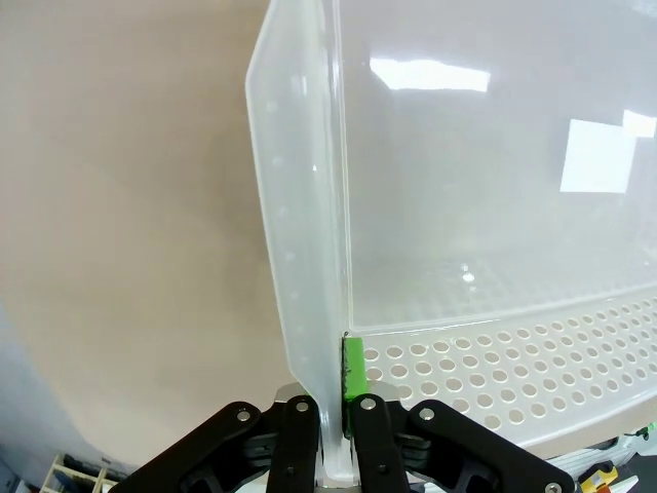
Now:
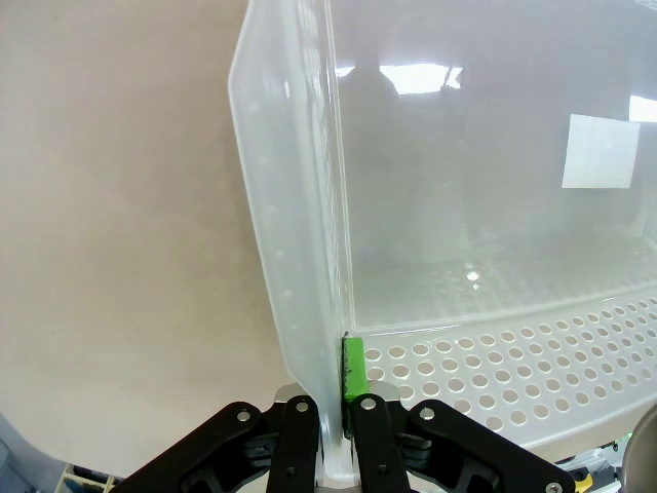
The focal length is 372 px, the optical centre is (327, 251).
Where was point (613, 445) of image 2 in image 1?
[643, 434]
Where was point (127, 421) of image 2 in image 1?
hidden
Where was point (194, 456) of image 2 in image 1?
on the gripper
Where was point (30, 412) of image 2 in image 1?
[127, 406]
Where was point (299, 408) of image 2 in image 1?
on the gripper
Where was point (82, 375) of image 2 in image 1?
[270, 351]
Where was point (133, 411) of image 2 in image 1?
hidden
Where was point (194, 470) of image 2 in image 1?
on the gripper
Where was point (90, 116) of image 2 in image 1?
[454, 32]
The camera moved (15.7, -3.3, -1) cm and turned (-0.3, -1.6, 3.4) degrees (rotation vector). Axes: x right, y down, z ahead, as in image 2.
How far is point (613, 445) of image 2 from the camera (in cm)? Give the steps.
In image 1: (643, 434)
Lens distortion: too large to triangulate
Depth ≈ 50.6 cm
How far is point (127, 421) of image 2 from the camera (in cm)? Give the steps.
In image 1: hidden, so can't triangulate
Depth ≈ 24.6 cm
